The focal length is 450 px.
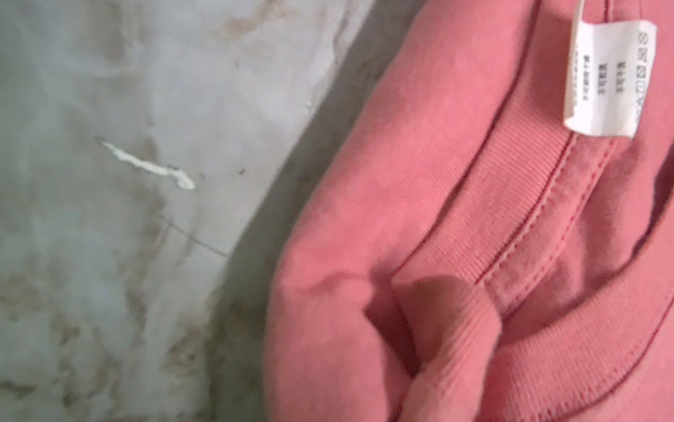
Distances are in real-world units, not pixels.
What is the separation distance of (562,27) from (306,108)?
0.07 metres

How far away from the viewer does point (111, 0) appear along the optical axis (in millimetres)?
104

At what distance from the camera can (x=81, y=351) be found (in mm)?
95

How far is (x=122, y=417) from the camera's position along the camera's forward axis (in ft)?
0.31

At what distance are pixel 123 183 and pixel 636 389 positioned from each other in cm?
12.0

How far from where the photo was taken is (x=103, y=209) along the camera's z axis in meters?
0.10

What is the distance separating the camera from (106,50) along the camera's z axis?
0.337 ft

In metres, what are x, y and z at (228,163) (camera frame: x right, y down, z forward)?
(-0.022, -0.010, 0.104)

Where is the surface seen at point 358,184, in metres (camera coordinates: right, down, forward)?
(0.005, -0.005, 0.097)

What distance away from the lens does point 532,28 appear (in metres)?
0.11

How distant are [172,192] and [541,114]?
0.09m

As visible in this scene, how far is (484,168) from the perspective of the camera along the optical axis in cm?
10.2

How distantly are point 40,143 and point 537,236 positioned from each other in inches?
4.07

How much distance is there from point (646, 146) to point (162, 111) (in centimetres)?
11.6

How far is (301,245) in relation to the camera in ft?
0.31

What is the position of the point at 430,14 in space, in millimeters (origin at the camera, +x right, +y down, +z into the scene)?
(23, -45, 107)

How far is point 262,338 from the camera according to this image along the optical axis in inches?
3.96

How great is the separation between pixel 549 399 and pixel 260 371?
64 millimetres
